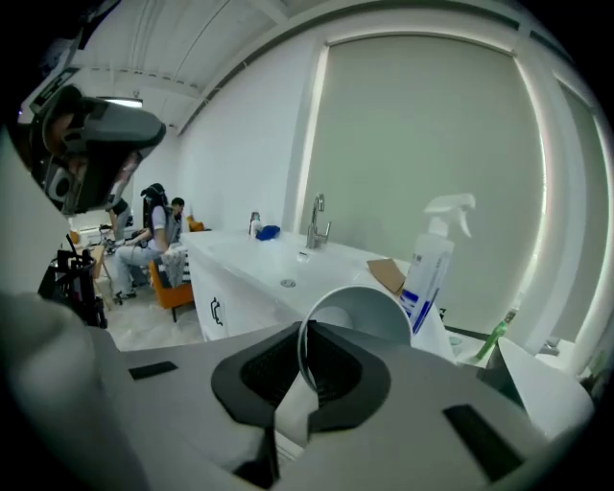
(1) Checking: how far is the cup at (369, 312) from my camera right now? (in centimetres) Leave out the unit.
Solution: 11.7
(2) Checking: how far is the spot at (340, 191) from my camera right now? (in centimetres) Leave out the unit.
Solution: 83.8
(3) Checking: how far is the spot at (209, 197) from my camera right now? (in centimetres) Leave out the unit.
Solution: 142.7
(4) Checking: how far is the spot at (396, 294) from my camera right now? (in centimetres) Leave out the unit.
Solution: 36.3
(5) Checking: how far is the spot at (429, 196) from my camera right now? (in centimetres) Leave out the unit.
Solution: 58.6
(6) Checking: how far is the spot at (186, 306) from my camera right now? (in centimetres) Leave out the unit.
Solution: 107.2
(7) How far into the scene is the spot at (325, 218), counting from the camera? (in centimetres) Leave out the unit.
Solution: 91.5
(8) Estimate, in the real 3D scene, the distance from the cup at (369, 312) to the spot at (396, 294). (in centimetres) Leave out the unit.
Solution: 32.5
